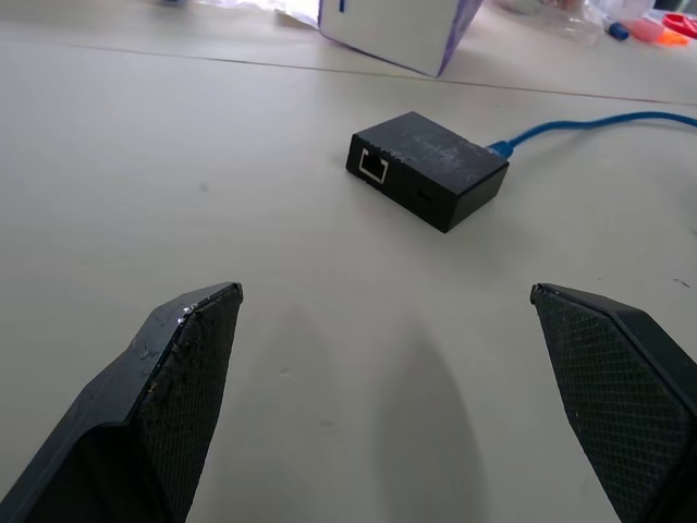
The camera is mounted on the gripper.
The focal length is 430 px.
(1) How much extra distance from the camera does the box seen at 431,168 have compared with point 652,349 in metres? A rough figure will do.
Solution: 0.10
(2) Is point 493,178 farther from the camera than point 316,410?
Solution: yes
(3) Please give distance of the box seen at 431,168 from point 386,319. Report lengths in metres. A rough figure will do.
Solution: 0.07
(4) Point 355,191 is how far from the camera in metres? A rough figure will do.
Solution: 0.18
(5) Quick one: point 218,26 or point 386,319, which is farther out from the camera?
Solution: point 218,26
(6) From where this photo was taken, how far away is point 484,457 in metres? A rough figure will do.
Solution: 0.10
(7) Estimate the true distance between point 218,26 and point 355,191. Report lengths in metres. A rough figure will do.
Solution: 0.18
